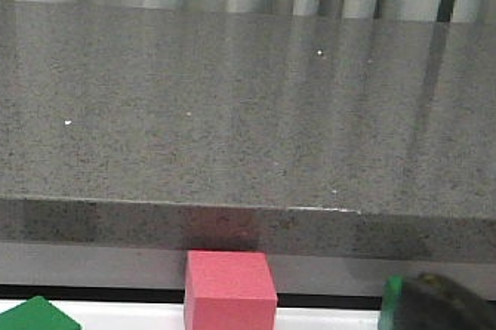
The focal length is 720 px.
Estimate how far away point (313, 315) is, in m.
0.592
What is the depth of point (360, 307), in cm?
60.5
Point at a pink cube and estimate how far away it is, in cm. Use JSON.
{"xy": [228, 284], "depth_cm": 52.2}
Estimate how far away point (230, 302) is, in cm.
50.8
